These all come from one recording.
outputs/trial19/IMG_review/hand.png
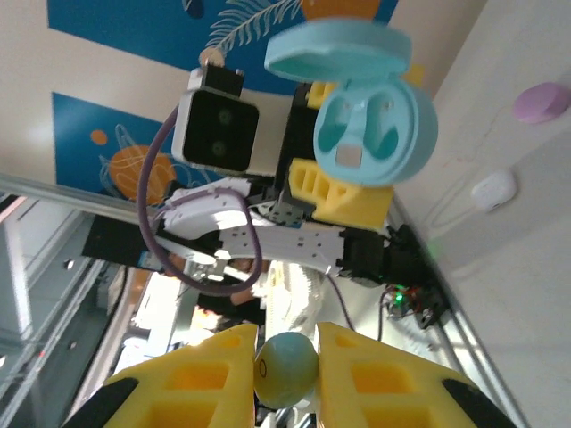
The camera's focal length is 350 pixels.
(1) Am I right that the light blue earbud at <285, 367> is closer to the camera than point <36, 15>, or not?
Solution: yes
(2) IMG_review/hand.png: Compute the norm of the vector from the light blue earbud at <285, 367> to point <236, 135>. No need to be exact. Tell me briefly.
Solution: My estimate is 146mm.
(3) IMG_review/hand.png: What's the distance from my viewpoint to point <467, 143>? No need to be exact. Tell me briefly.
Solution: Around 552mm.
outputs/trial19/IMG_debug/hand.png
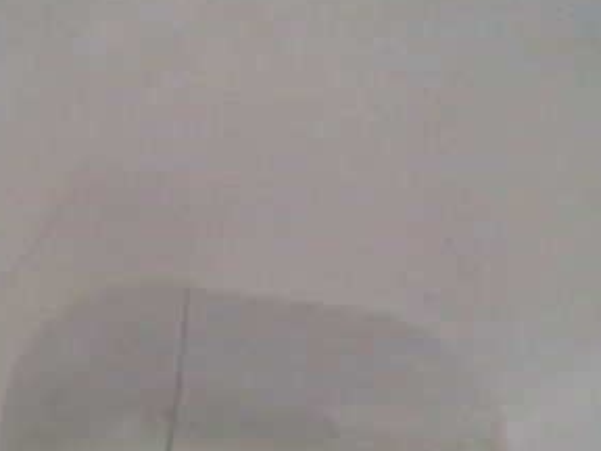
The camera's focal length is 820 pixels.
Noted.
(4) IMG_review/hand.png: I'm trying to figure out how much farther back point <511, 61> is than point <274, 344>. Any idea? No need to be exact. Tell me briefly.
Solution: By about 420mm.
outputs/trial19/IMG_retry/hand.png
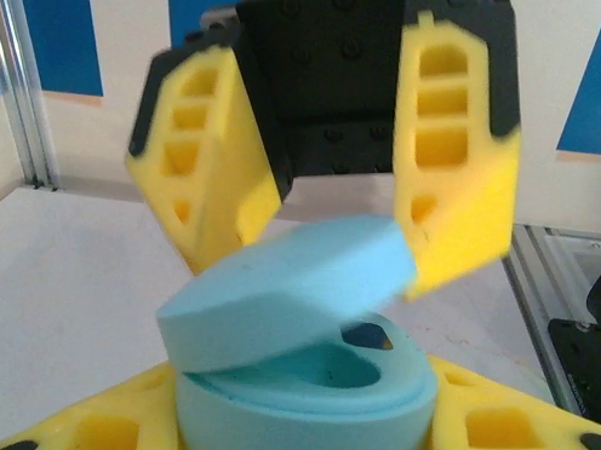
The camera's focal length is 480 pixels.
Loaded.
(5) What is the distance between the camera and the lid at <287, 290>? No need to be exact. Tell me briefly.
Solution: It's about 63mm away.
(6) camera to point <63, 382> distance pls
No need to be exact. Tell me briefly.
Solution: Depth: 434mm.
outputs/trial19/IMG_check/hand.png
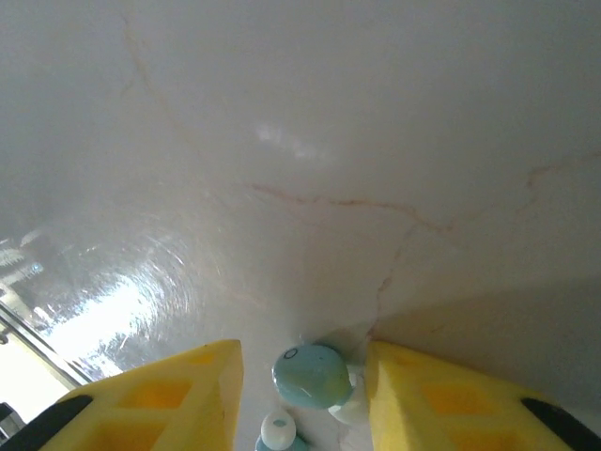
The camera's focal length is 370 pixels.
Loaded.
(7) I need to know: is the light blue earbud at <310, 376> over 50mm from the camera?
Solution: yes
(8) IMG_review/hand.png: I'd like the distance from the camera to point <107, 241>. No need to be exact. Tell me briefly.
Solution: Looks like 1062mm.
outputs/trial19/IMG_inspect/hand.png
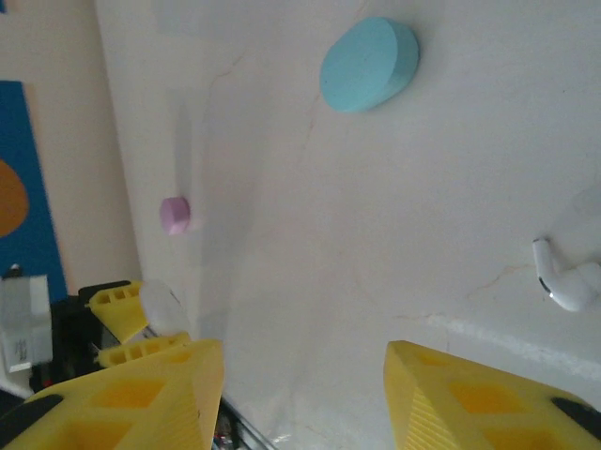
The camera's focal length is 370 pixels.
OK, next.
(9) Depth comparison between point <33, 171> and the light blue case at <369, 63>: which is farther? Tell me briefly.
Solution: Point <33, 171> sits farther back.
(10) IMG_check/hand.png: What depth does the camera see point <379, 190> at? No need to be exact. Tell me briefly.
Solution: Approximately 68mm.
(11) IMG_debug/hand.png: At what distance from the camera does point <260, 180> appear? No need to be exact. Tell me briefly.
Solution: 183mm or so.
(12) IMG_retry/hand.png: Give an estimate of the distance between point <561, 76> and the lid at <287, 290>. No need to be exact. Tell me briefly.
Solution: I get 660mm.
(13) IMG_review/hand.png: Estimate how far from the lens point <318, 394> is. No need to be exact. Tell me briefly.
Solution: Point <318, 394> sits about 82mm away.
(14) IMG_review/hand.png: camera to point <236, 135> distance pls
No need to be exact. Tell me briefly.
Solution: 199mm.
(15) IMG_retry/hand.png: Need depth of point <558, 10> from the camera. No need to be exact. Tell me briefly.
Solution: Roughly 557mm from the viewpoint.
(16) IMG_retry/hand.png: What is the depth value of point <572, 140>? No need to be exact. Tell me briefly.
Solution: Around 638mm.
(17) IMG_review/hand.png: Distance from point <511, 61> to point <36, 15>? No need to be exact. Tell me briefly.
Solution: Around 815mm, point to point.
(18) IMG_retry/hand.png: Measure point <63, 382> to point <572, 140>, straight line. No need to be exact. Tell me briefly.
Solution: I get 670mm.
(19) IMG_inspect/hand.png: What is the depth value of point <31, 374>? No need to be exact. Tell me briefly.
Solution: Roughly 235mm.
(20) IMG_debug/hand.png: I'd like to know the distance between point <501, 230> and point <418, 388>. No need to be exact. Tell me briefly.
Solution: They're about 41mm apart.
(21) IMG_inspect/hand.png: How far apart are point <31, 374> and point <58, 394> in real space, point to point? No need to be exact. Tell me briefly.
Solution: Around 225mm.
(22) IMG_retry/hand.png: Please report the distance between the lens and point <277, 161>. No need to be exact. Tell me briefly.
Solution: Roughly 163mm from the viewpoint.
